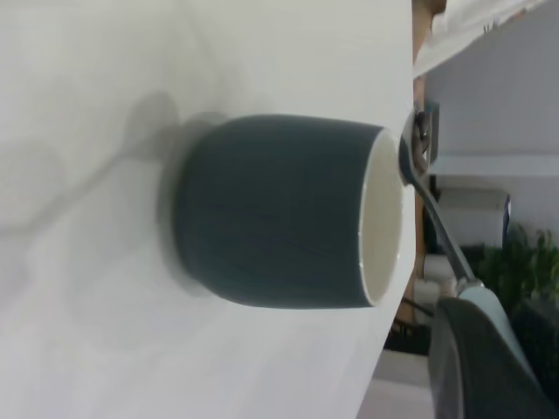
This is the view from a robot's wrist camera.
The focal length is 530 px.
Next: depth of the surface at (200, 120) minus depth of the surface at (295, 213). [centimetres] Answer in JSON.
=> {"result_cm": 4.8}
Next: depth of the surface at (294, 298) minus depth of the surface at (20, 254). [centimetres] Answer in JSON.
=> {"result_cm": 4.9}
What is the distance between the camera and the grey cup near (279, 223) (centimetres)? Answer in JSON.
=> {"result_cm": 22.3}
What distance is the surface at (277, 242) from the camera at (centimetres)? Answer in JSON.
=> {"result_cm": 22.6}
